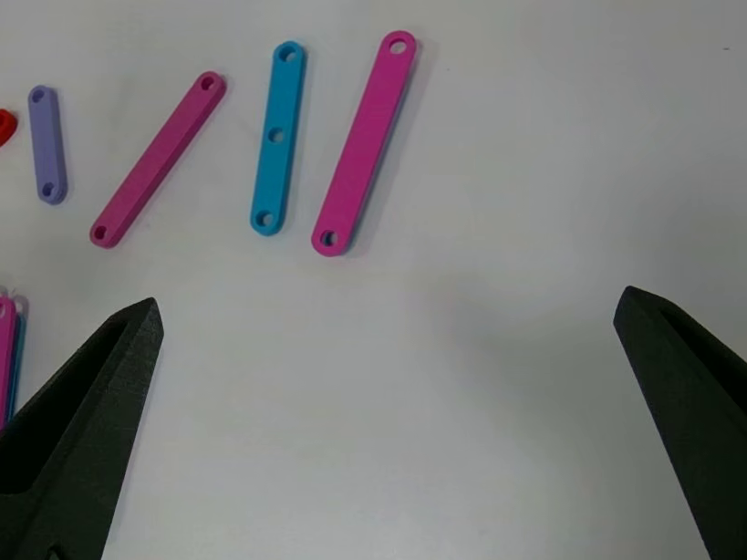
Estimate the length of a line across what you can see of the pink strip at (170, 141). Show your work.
Real span ≈ 12.8 cm
Endpoints: (97, 244), (218, 75)
Span in the image = √((218 − 97)² + (244 − 75)²) = 208 px
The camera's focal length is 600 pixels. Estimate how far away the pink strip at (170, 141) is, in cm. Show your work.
Distance = focal length × real span / span in the image = 600 × 12.8 / 208 = 36.9 cm
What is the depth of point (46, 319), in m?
0.373
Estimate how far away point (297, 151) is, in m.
0.344
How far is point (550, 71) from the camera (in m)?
0.309
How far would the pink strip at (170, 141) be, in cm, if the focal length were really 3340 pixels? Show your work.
Distance = focal length × real span / span in the image = 3340 × 12.8 / 208 = 205.5 cm
